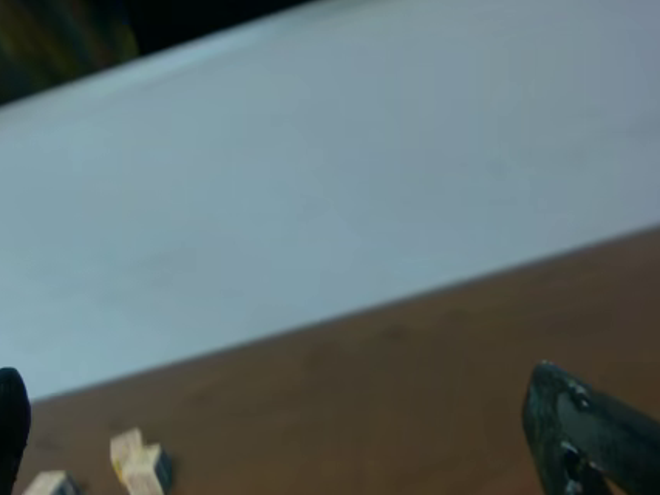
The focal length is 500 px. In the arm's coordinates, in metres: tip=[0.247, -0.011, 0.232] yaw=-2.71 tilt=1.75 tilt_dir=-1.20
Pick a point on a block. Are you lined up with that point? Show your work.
Block: at (149, 477)
Where the gripper would land if it went straight down: below the image
Offset right in the image: about -0.178 m
Offset up in the image: about 0.283 m
Image right, in the arm's axes = (cos(yaw), sin(yaw)) = (cos(-2.71), sin(-2.71)) = (-0.908, -0.418)
Image up, in the arm's axes = (-sin(yaw), cos(yaw)) = (0.418, -0.908)
Move = offset right * image right + offset up * image up = -0.178 * (-0.908, -0.418) + 0.283 * (0.418, -0.908) = (0.280, -0.183) m
New position = tip + move = (0.247, -0.011) + (0.280, -0.183) = (0.527, -0.194) m
Distance to move = sqrt(0.280^2 + (-0.183)^2) = 0.334 m
Lined up (within 0.02 m)? 0.334 >= 0.02, so no
